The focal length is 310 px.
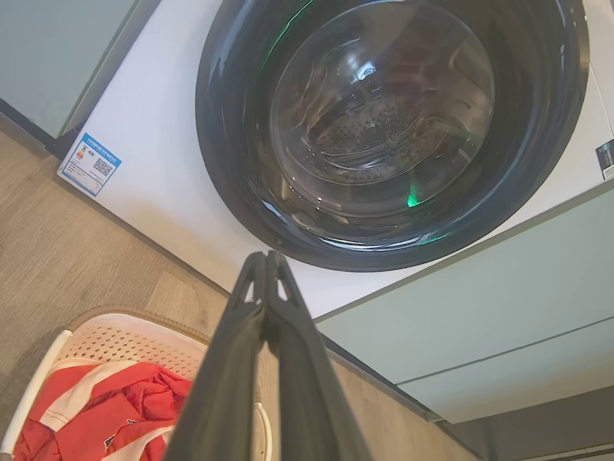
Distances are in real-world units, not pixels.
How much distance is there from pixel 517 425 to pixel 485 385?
47.8cm

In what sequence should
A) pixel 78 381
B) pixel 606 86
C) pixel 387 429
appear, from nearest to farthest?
pixel 78 381
pixel 606 86
pixel 387 429

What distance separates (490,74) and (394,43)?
0.126 meters

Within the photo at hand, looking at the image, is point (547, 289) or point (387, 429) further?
point (387, 429)

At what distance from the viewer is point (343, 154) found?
0.495 m

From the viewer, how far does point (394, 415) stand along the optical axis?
106.6 centimetres

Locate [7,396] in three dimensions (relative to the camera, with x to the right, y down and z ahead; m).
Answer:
(-0.365, 0.205, 0.337)

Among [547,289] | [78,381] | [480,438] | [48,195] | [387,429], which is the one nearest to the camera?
[78,381]

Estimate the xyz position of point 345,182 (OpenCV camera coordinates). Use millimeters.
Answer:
(61, -79, 520)

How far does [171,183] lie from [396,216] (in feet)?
1.227

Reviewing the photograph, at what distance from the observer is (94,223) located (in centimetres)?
54.2

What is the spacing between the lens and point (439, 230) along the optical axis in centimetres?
52.3

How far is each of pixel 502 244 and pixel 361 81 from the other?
40.5 centimetres

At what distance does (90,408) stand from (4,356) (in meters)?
0.131

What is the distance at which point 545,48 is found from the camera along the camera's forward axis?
35.9 centimetres

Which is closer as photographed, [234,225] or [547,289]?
[234,225]

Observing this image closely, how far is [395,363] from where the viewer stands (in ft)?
3.013

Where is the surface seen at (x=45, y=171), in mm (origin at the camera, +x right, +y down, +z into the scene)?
(-474, -107, 511)

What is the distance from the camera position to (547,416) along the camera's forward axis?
4.070 feet

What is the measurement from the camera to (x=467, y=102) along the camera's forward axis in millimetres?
433

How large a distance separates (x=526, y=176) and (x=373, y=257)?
0.807ft

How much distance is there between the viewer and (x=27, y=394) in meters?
0.245

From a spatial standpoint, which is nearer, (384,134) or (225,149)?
(225,149)
